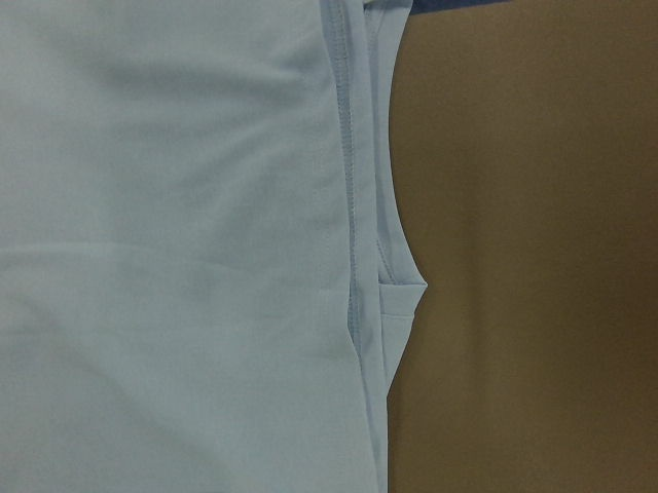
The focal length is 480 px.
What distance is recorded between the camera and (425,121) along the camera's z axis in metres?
0.267

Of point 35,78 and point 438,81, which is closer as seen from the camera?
point 438,81

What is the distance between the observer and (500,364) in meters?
0.263

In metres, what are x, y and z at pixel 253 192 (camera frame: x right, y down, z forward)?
(-0.045, -0.030, 0.276)

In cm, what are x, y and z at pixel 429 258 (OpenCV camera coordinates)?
(5.6, 0.8, 26.7)

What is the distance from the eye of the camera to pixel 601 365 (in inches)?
10.11

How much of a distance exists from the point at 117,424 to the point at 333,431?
0.131m

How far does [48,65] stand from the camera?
28.9cm

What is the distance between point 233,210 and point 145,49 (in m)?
0.110

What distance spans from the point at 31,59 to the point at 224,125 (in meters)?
0.130

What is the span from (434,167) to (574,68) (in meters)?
0.092

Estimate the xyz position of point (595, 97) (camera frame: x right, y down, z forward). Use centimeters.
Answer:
(14.4, -8.0, 25.7)

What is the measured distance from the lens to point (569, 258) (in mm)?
259

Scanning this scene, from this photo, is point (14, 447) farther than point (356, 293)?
Yes

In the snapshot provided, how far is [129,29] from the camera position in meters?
0.284

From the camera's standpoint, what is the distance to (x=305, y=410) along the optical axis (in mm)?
274

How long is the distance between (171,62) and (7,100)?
107 mm

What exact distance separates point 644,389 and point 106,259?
313 mm

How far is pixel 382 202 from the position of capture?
27.1 cm

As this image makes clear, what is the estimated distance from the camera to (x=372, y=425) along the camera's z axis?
0.884ft

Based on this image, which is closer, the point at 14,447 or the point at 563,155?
the point at 563,155
